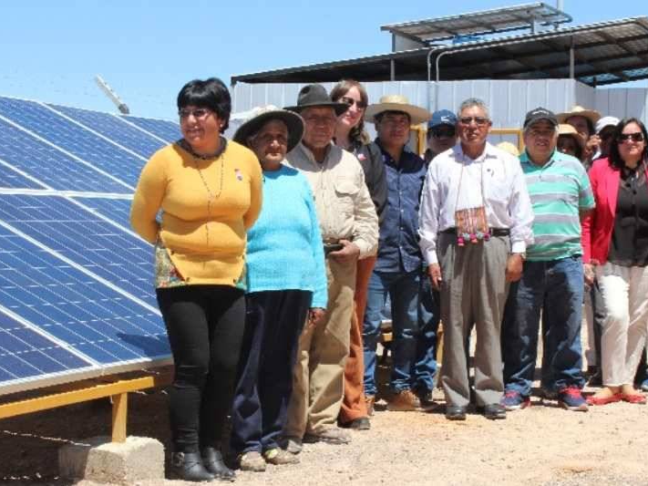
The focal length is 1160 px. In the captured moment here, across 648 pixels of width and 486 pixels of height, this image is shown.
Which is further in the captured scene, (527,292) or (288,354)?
(527,292)

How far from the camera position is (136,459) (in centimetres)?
539

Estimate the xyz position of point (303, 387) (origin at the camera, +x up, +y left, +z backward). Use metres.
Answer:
(-0.78, 0.11, -6.23)

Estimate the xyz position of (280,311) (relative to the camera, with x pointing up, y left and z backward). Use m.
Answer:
(-0.34, 0.22, -5.82)

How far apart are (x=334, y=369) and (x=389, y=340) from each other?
214cm

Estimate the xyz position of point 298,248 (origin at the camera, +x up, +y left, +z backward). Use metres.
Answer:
(-0.03, 0.13, -5.81)

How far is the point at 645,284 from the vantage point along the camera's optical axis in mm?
7938

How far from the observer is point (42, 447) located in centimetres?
661

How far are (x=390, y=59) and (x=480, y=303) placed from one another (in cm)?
1836

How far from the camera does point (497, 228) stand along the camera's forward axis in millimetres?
7156

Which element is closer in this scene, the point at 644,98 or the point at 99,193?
the point at 99,193

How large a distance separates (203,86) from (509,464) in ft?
8.26

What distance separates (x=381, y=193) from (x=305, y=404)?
156 centimetres

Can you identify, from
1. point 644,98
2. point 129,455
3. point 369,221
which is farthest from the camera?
point 644,98

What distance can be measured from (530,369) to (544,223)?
1.00 meters

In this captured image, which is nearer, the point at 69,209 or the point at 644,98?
the point at 69,209

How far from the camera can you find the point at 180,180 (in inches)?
205

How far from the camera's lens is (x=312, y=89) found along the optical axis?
636 cm

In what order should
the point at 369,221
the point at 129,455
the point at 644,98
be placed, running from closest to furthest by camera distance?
1. the point at 129,455
2. the point at 369,221
3. the point at 644,98

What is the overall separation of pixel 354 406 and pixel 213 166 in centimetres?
214

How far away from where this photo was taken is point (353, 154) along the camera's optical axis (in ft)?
22.7

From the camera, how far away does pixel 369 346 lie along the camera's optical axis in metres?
7.24

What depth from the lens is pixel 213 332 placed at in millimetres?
5408
